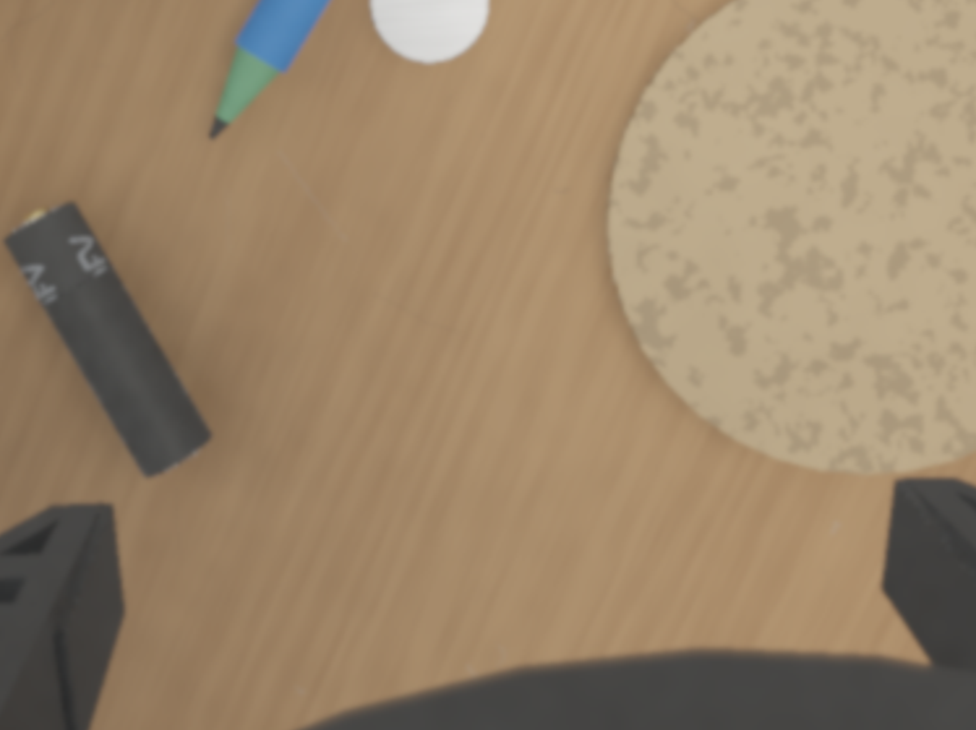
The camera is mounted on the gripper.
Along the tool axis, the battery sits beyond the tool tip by 4.0 in.
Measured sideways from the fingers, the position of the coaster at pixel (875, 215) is 3.0 in to the right.
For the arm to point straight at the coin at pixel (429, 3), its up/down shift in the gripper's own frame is 1.1 in up.
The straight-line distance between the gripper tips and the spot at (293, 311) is 4.7 in.
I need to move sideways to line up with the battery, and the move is 2.2 in to the left.
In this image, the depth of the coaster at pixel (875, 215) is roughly 8.0 in.
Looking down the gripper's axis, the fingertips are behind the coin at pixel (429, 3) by 4.8 in.
